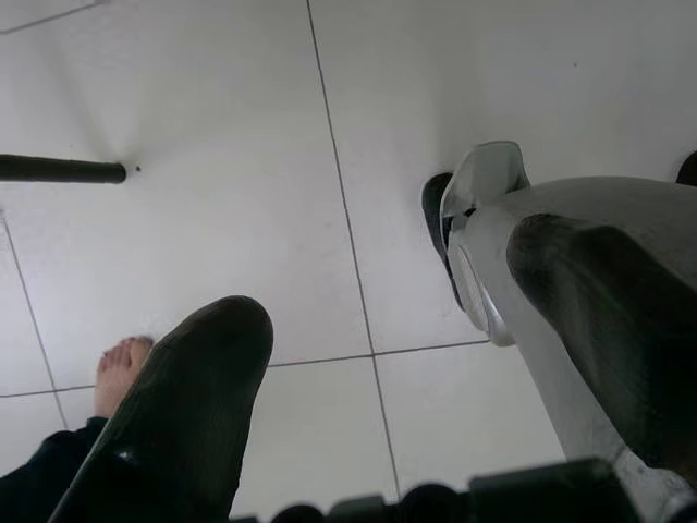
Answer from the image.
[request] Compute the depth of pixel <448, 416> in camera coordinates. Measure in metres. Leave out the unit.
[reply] 0.627
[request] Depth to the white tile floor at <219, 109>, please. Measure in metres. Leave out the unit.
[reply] 0.566
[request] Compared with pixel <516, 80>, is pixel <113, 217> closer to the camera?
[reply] No
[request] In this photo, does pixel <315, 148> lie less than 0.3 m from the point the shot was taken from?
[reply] No
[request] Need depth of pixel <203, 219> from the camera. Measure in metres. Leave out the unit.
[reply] 0.609
